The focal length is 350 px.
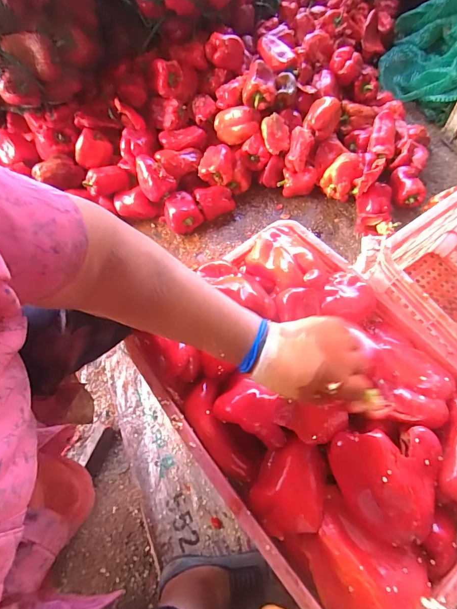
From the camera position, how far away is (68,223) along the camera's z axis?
26.5cm

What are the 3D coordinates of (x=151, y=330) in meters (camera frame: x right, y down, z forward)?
(-0.077, 0.026, 0.361)

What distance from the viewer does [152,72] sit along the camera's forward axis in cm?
92.6

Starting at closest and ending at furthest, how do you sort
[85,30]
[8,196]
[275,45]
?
[8,196]
[85,30]
[275,45]

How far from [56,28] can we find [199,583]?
1.163 metres

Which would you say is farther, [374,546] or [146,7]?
[146,7]

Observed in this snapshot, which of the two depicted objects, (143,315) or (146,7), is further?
(146,7)

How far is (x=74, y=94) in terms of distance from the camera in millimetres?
909

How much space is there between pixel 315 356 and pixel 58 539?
28.0 cm

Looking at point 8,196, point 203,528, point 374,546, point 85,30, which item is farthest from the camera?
point 85,30

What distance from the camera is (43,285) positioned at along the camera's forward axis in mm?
264

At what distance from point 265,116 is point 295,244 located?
56.9 cm

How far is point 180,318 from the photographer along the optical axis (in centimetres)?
34.9

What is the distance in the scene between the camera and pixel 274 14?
1095 millimetres

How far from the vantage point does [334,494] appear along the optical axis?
0.443 meters

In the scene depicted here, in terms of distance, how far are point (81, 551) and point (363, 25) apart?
1773 millimetres

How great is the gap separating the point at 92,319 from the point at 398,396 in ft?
1.272

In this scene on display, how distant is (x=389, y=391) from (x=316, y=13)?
134.3cm

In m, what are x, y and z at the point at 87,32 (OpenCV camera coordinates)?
(-0.338, -0.652, 0.826)

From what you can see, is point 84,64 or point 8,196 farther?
point 84,64

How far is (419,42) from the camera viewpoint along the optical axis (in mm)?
1186

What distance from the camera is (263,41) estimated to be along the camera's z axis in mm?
980

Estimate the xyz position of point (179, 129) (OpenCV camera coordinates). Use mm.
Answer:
(-139, -497, 978)
